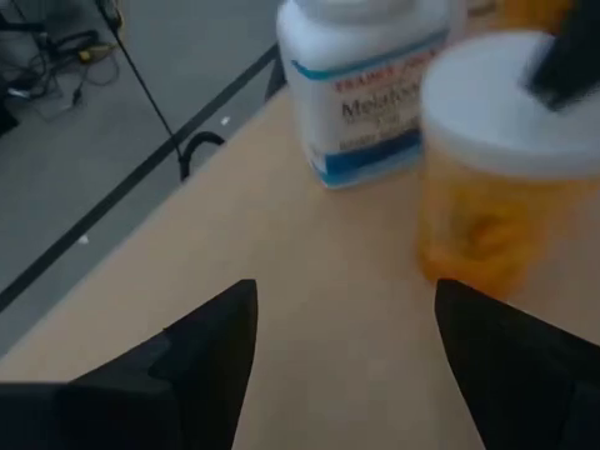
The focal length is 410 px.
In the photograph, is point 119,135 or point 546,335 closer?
point 546,335

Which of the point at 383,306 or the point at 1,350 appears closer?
the point at 383,306

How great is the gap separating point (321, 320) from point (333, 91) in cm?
6.8

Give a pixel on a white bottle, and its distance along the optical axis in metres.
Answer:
(364, 86), 0.120 metres

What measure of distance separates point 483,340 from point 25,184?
75.26 inches

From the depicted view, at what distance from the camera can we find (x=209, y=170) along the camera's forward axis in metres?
0.16

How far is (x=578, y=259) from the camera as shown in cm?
12.1

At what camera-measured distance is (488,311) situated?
0.08 metres

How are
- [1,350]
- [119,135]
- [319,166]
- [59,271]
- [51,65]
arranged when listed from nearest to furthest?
[319,166] → [1,350] → [59,271] → [119,135] → [51,65]

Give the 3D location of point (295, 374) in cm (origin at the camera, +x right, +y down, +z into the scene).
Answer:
(-0.1, 4.2, 11.3)

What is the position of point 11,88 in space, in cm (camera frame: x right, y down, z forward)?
(-128.6, -61.1, 182.9)

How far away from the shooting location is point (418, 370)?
0.360 ft

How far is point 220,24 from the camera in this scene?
1936 millimetres

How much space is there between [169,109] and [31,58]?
0.88 meters

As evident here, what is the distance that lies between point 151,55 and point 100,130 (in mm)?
445

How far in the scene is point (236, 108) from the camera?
161.5cm

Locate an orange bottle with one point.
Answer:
(508,175)

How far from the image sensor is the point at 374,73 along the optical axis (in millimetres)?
116

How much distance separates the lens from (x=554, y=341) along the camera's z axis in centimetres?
6.8
